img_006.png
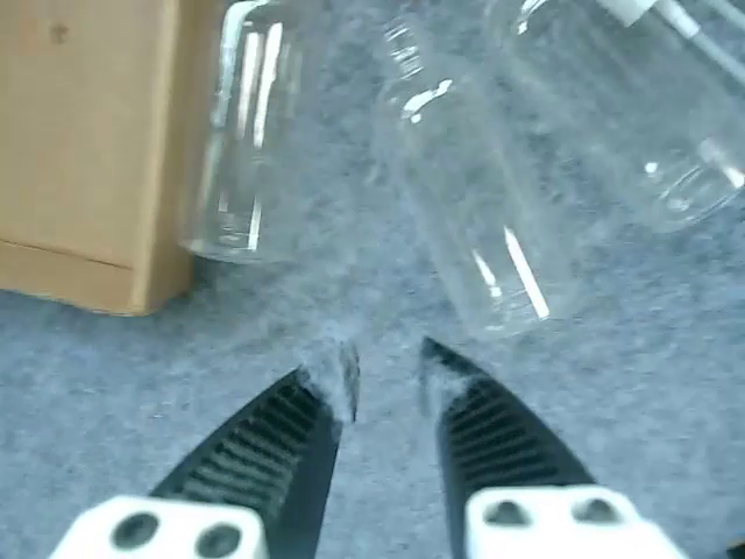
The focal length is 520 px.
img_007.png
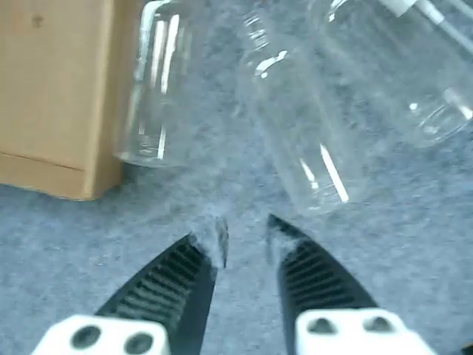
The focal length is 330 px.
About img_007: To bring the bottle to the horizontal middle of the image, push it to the left.
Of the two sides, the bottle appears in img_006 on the right.
